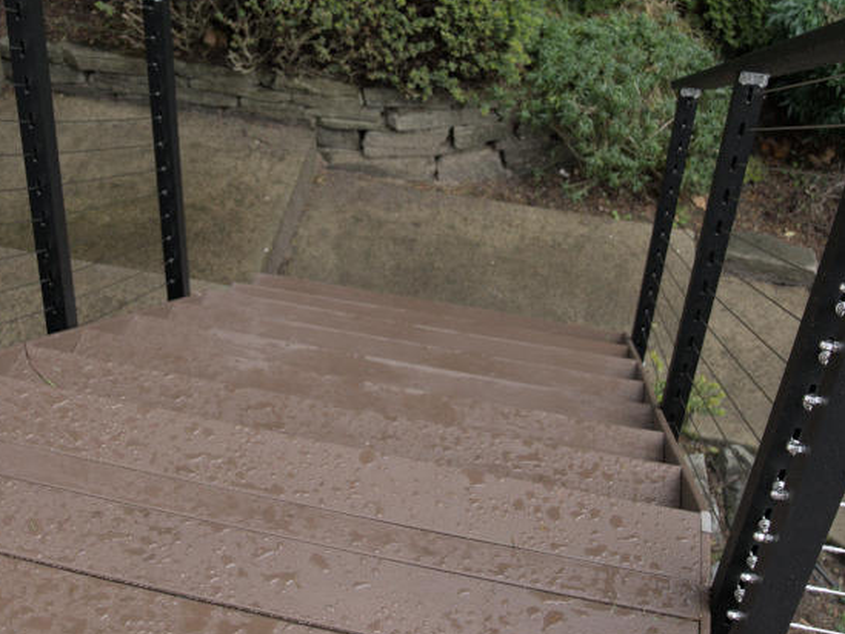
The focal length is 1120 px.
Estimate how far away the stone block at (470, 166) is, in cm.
533.6
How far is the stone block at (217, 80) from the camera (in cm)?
507.8
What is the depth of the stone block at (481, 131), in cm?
527.3
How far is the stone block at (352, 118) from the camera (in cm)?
512.1
